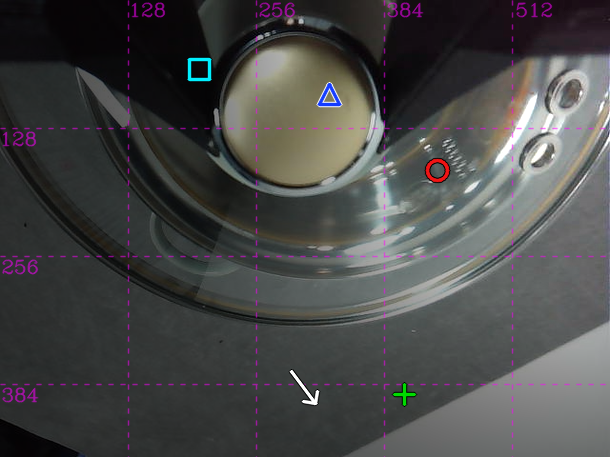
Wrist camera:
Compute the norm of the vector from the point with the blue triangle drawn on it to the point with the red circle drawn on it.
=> roughly 9.5 centimetres
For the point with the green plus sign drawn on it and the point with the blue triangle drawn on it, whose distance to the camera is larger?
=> the point with the green plus sign drawn on it
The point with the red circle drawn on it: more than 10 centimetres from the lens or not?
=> yes
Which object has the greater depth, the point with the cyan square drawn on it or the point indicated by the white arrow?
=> the point indicated by the white arrow
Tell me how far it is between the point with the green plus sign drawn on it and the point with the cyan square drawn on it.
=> roughly 55.5 centimetres
